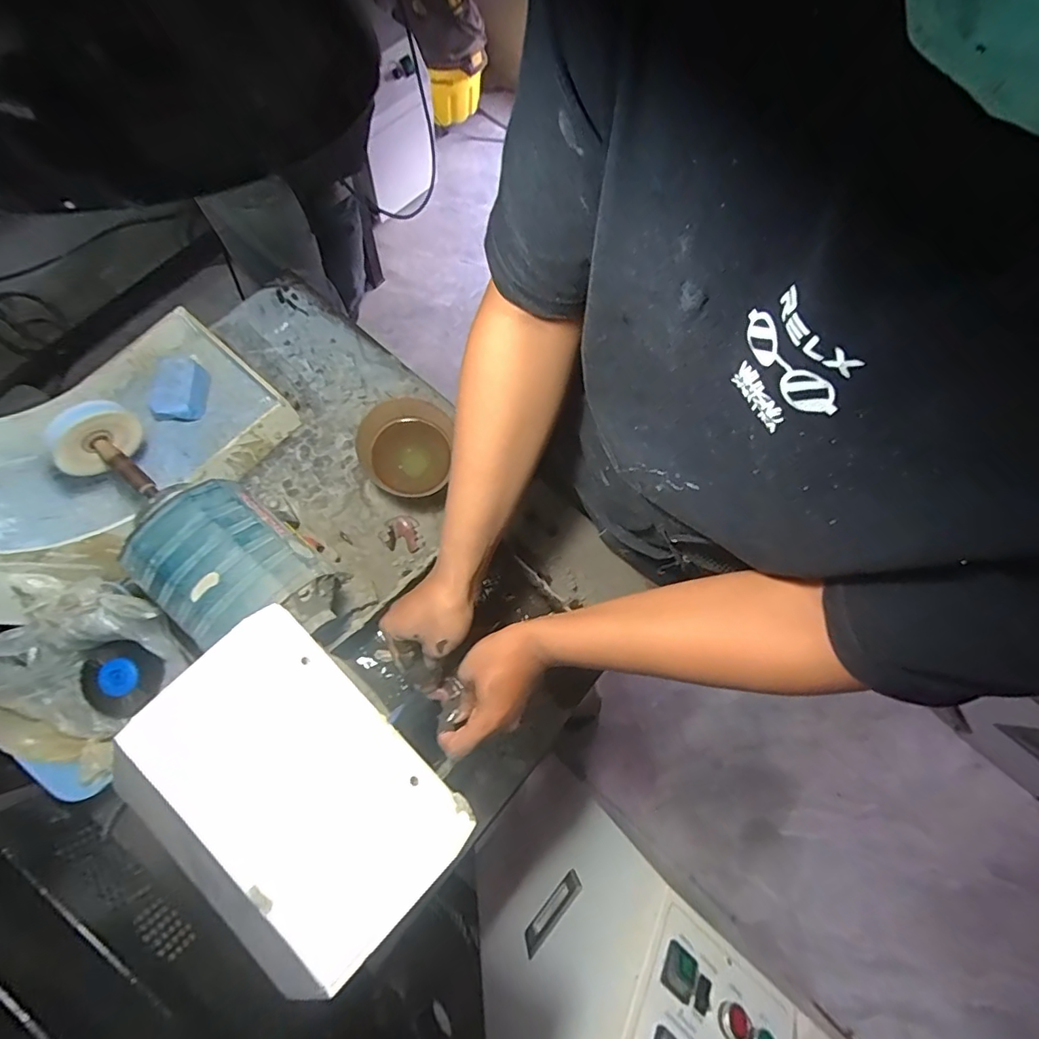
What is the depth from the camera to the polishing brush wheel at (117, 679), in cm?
56.3
